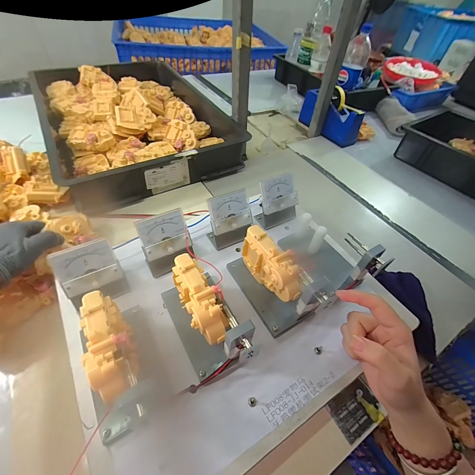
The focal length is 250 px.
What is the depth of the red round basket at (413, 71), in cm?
116.6
